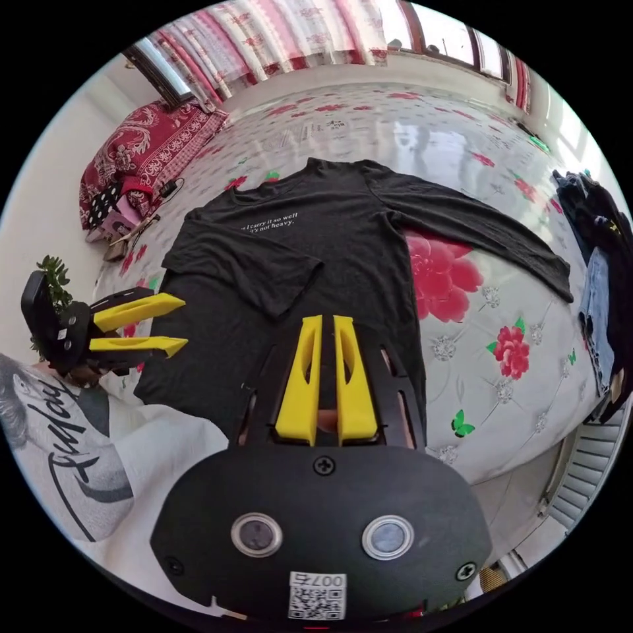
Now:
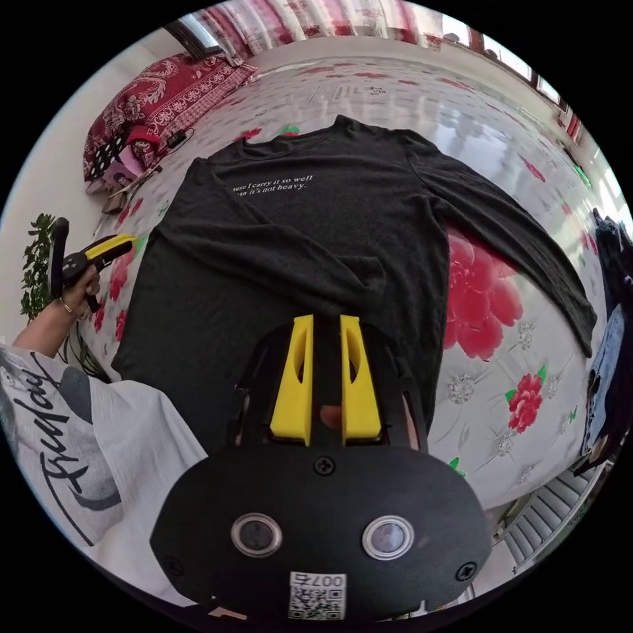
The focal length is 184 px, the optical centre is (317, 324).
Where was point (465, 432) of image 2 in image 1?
[460, 385]
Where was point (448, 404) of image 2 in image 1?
[436, 362]
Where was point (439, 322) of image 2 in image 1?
[410, 300]
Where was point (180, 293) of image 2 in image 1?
[201, 318]
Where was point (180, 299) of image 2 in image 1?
[201, 323]
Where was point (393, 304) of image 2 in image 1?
[372, 295]
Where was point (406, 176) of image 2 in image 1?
[368, 200]
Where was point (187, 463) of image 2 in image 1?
hidden
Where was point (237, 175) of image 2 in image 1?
[234, 219]
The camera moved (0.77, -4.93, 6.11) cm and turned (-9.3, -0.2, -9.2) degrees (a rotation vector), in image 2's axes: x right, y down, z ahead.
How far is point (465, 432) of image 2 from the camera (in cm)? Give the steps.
In image 1: (460, 385)
Lens distortion: too large to triangulate
Depth by eye ≈ 15.9 cm
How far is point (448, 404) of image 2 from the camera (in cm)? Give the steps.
In image 1: (436, 362)
Lens distortion: too large to triangulate
Depth by eye ≈ 17.1 cm
